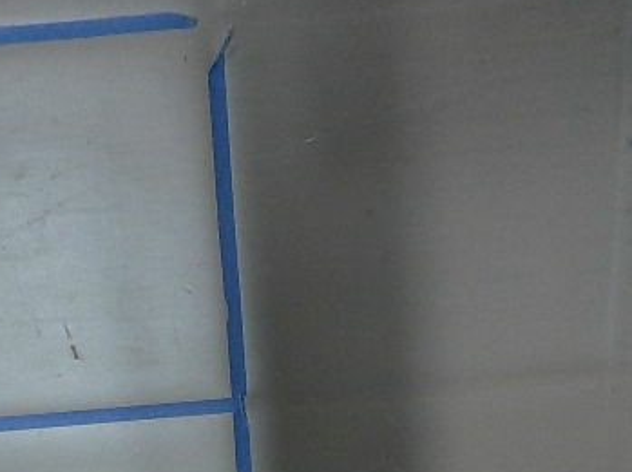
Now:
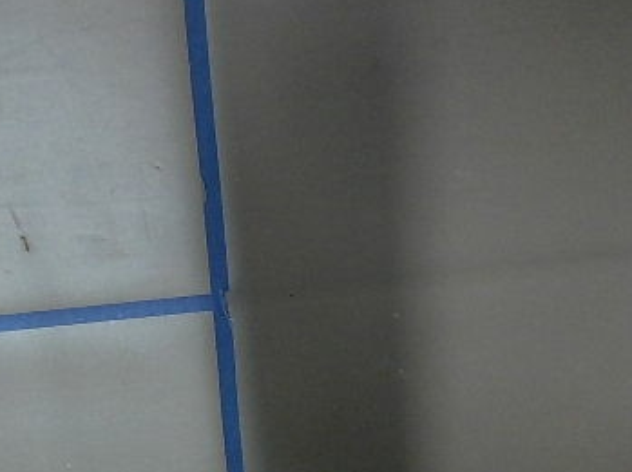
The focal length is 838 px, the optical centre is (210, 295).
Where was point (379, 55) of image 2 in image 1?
[372, 203]
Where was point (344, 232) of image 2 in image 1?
[345, 347]
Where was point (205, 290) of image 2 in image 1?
[226, 394]
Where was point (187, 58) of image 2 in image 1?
[215, 203]
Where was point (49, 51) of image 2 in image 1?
[103, 196]
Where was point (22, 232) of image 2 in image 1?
[72, 342]
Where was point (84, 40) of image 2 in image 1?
[131, 188]
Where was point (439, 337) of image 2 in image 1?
[427, 439]
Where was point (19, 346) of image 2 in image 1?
[63, 440]
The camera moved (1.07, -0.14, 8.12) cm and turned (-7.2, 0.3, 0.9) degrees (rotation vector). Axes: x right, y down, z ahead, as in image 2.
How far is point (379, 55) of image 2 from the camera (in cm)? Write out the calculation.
Match in image 1: (372, 203)
Lens distortion: small
With the camera's turn undone = (372, 203) rotated by (7.2, -0.3, -0.9) degrees = (369, 92)
Disparity in y = 92 - 55 = 37 px
Pixels from centre = 92 - 295 = -203 px
Depth = (focal length · move down - pixels from centre · move ahead) / disparity = (838 · (-0.14) - (-203) · 8.12) / 37 = (-117.32 - (-1648.36)) / 37 = 1531.04 / 37 = 41.4 cm
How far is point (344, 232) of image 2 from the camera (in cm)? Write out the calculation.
Match in image 1: (345, 347)
Lens distortion: small
With the camera's turn undone = (345, 347) rotated by (7.2, -0.3, -0.9) degrees = (341, 239)
Disparity in y = 239 - 232 = 7 px, too small to triangulate
Estimated depth ≈ 45.1 cm
